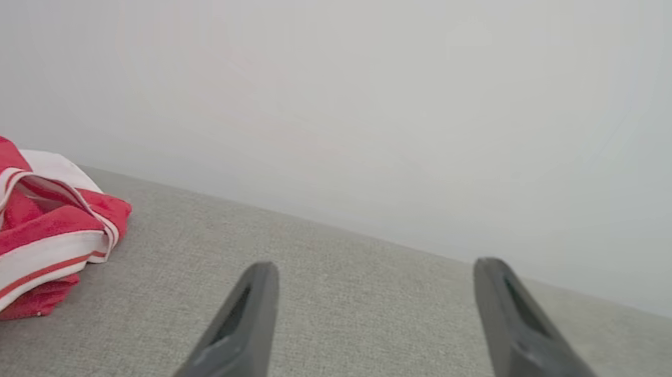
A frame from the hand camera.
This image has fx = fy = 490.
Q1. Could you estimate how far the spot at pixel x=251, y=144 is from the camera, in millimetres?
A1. 531 millimetres

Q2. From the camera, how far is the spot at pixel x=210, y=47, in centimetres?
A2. 49.5 centimetres

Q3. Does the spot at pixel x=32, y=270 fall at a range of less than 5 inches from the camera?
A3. nope

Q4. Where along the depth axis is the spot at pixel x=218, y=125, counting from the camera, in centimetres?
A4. 52.5 centimetres

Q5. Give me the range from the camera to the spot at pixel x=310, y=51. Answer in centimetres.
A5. 48.8 centimetres

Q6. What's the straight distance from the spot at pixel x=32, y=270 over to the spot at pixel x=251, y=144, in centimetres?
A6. 30.2 centimetres

